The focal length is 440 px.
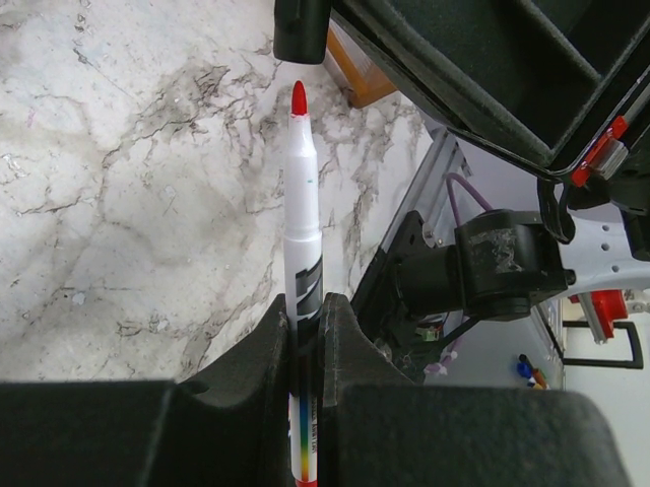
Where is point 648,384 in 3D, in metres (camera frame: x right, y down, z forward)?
(1.510, 0.657, 2.001)

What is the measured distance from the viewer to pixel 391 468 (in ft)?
0.098

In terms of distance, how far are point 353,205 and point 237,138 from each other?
139 millimetres

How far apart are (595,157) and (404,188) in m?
0.397

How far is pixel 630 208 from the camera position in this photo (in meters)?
0.202

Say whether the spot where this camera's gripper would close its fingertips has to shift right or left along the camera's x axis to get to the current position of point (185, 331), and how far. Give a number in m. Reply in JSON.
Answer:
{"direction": "left", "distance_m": 0.075}

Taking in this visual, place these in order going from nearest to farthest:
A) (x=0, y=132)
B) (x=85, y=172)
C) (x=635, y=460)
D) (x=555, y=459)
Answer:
1. (x=555, y=459)
2. (x=0, y=132)
3. (x=85, y=172)
4. (x=635, y=460)

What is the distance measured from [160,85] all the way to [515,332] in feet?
2.054

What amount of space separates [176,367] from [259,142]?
0.175 metres

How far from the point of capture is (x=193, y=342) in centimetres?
25.3

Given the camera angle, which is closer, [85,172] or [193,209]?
[85,172]

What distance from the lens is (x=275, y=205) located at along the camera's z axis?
0.333 m

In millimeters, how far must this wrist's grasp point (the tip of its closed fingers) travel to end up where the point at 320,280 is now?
37

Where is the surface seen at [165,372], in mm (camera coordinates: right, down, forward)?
(-86, 69, 236)

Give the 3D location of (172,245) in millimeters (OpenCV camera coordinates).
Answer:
(-89, 1, 256)

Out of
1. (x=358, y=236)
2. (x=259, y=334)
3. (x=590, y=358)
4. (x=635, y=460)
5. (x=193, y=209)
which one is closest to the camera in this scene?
(x=259, y=334)

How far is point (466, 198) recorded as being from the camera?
0.652 m

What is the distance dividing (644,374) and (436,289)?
2.231 metres

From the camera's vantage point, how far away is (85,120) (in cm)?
23.3

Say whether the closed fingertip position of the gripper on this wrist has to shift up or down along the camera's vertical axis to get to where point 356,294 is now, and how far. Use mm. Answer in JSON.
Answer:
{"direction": "down", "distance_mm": 25}

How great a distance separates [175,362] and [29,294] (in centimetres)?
7.9

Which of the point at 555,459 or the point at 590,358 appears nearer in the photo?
the point at 555,459

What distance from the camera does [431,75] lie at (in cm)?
9.7

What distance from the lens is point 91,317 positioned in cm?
21.3

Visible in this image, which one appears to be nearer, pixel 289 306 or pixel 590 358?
pixel 289 306

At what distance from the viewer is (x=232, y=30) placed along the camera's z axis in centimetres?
33.8

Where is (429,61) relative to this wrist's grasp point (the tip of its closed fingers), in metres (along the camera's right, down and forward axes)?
(0.027, -0.059, -0.055)
